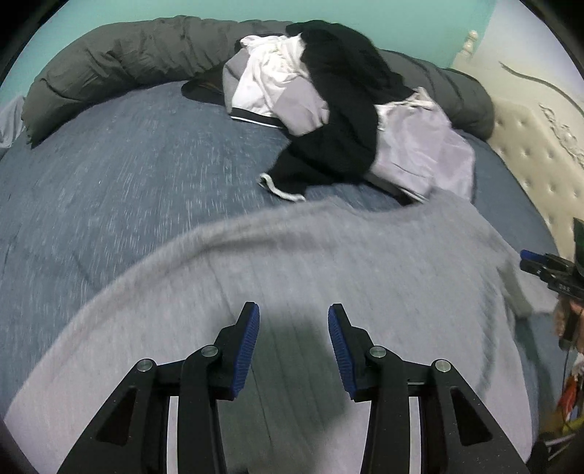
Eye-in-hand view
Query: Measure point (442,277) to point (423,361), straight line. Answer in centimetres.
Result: 11.3
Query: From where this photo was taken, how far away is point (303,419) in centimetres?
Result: 14.6
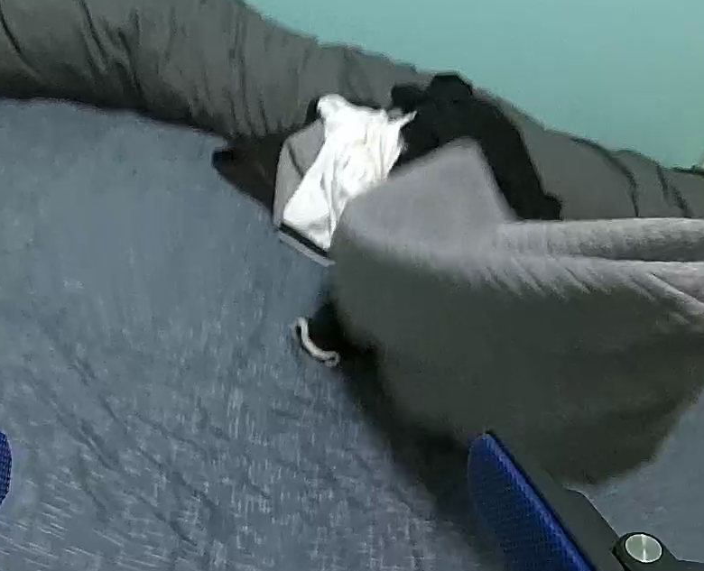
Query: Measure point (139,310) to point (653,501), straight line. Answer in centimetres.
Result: 62.3
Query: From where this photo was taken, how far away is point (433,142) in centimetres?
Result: 68.1
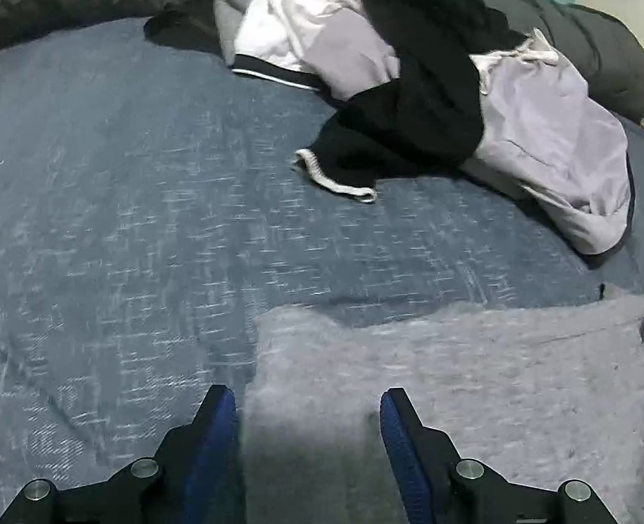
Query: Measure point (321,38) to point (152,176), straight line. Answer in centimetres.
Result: 23.5
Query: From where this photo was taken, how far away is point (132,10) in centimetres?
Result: 41.3
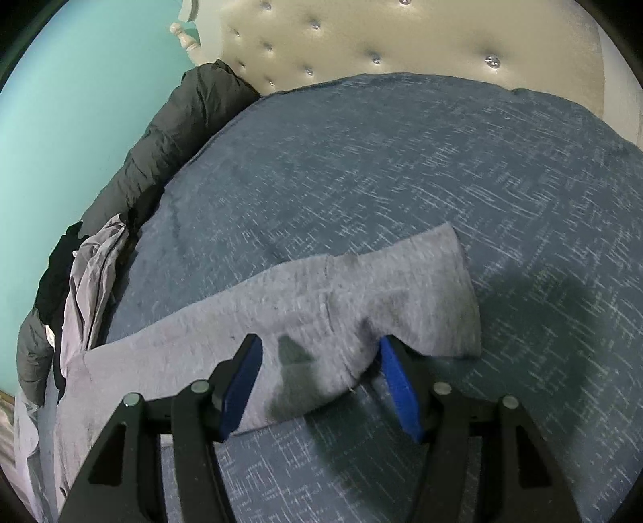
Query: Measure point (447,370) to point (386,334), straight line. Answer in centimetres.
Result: 3.7
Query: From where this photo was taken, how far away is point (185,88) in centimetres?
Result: 51.1
